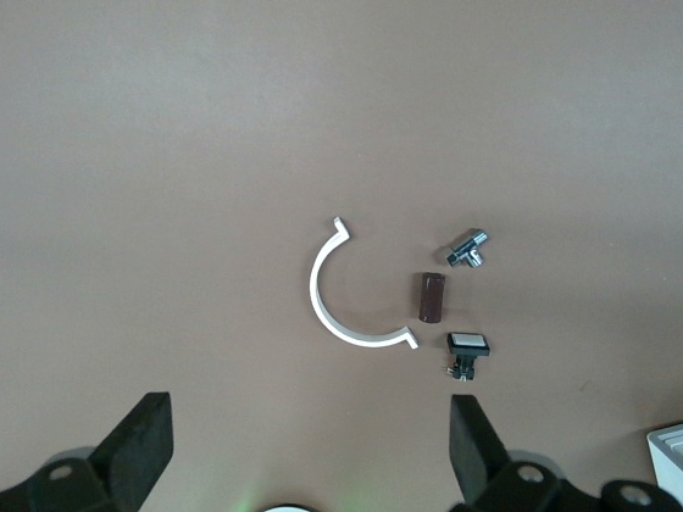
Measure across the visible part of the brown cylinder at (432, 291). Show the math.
True size ≈ 6.4 cm
Edges: (429, 322), (434, 274)
Size in pixels = √((434 − 429)² + (322 − 274)²) = 48 px
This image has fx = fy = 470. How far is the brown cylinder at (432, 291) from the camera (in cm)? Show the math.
Distance from the camera = focal length × true size / size in pixels = 470 × 6.4 / 48 = 62.7 cm
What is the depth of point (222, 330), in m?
0.65
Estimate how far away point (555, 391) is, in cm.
64.9
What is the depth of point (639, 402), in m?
0.65
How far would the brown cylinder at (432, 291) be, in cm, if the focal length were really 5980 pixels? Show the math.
Distance from the camera = focal length × true size / size in pixels = 5980 × 6.4 / 48 = 797.3 cm
